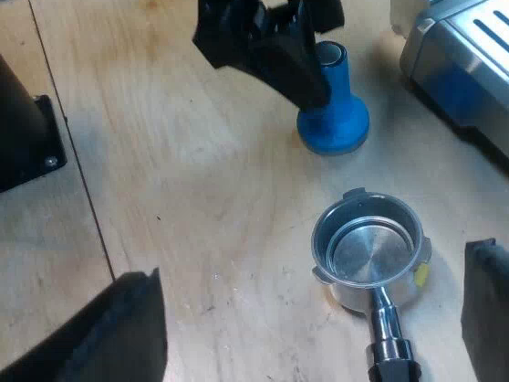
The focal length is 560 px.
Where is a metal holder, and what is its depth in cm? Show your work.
Position in the image: (371, 249)
Edges: (325, 285), (422, 285)
Span in the image = 422 - 325 = 97 px
Physical span ≈ 5.2 cm
Depth = focal length · physical span / span in the image = 560 · 5.2 / 97 = 30.0 cm
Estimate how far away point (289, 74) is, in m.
0.305
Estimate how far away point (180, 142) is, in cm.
40.4
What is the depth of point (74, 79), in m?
0.459
